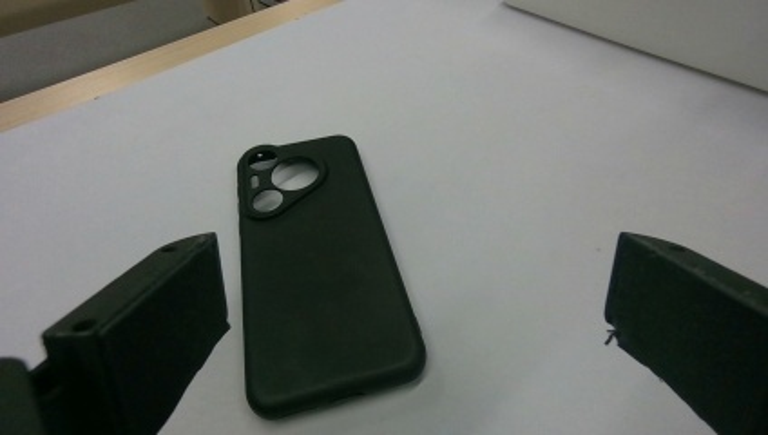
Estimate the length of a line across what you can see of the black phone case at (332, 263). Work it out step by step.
Physical size ≈ 7.4 cm
Endpoints: (243, 289), (389, 248)
Size in pixels = sqrt((389 - 243)^2 + (289 - 248)^2) = 152 px
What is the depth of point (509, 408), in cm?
15.9
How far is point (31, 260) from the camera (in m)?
0.202
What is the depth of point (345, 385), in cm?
15.8
